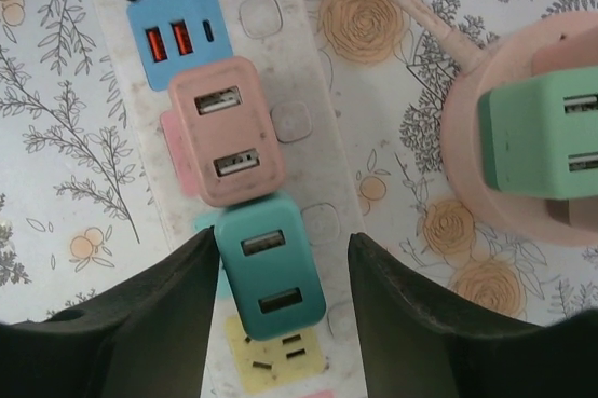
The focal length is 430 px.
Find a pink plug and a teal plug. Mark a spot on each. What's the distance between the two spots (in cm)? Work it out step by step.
Pink plug: at (223, 129), depth ≈ 11.9 cm
Teal plug: at (267, 269), depth ≈ 12.3 cm
Difference in the image plane ≈ 4.1 cm
Depth difference = 12.3 - 11.9 = 0.4 cm
Total distance = √(difference in the image plane² + depth difference²) = √(4.1² + 0.4²) = 4.1 cm
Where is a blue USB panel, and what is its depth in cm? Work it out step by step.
Location: (179, 35)
Edge pixels: (138, 49), (224, 22)
Span in the image = √((224 - 138)² + (49 - 22)²) = 90 px
Actual span ≈ 3.4 cm
Depth = focal length · actual span / span in the image = 430 · 3.4 / 90 = 16.2 cm
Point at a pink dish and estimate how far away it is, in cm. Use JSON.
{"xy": [502, 209], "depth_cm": 17.7}
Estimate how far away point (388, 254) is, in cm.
11.8
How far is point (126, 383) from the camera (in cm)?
6.5
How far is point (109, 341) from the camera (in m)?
0.059
